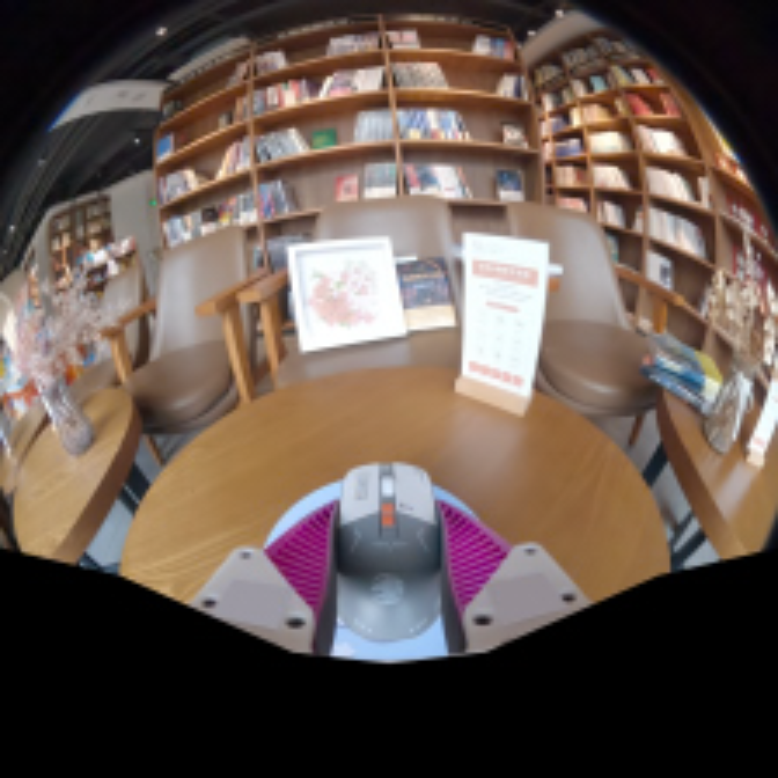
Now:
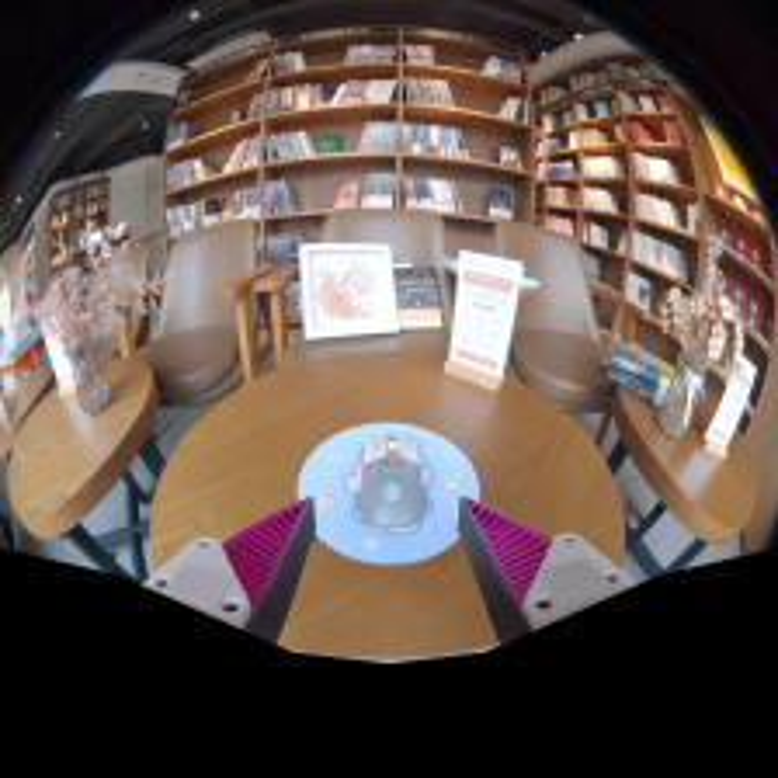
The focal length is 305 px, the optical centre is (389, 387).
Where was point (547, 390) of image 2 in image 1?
[579, 395]
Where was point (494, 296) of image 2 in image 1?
[515, 292]
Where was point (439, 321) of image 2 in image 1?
[453, 319]
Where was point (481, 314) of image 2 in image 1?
[498, 316]
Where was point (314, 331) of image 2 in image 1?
[310, 342]
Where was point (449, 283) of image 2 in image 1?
[458, 276]
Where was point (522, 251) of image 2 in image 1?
[541, 234]
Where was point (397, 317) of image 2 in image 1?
[404, 318]
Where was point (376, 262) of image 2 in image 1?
[376, 257]
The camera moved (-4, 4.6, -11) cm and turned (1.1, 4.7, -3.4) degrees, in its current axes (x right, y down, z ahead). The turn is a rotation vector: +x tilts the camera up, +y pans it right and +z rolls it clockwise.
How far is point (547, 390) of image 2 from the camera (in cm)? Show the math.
Match in image 1: (579, 395)
Lens distortion: too large to triangulate
Depth ≈ 74.9 cm
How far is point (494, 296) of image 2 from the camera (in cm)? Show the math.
Match in image 1: (515, 292)
Lens distortion: too large to triangulate
Depth ≈ 43.9 cm
